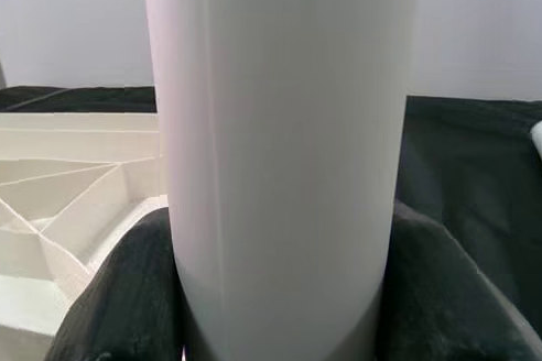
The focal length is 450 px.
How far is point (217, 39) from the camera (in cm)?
5.4
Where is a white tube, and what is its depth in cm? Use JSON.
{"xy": [280, 20], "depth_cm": 5.2}
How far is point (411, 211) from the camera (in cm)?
7.4
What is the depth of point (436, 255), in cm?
6.4
